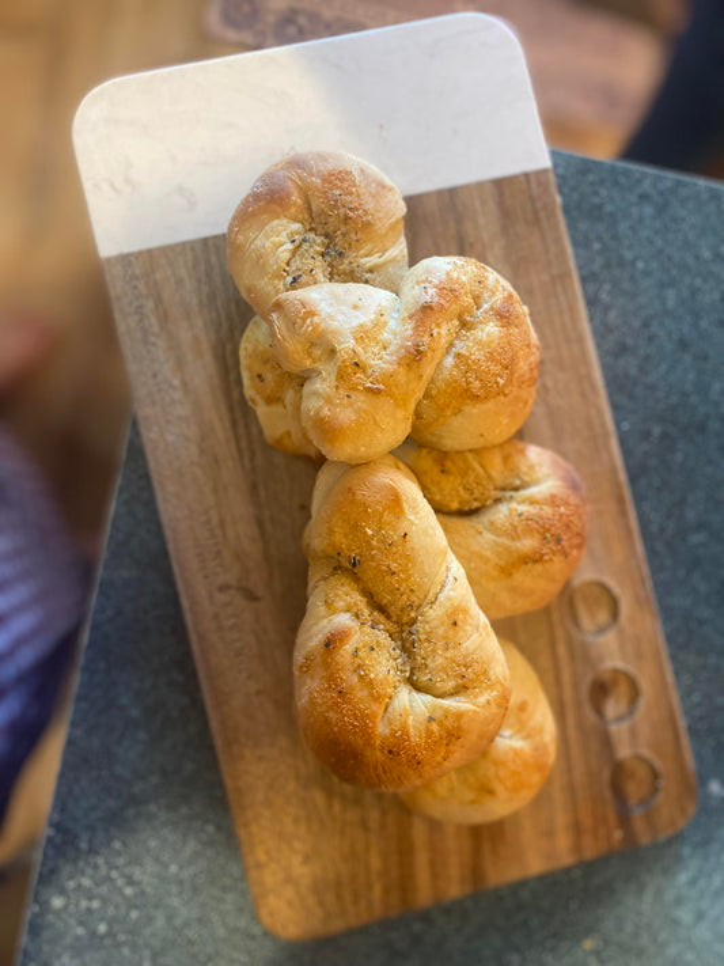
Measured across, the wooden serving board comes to 0.197 m.
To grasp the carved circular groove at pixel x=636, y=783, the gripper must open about 0.024 m.
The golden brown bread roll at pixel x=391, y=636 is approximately 0.074 m in width.
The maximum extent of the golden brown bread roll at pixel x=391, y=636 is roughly 0.122 m.
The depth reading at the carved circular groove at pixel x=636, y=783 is 0.608 m.
